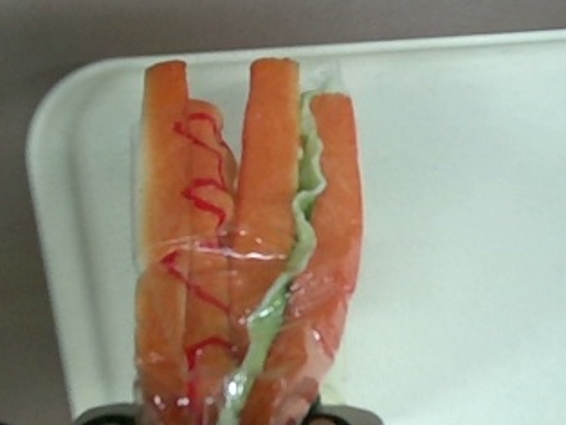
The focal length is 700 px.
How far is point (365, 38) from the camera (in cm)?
24.4
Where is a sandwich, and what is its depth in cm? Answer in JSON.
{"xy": [244, 307], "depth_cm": 12.1}
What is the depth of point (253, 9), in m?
0.240
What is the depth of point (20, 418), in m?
0.277
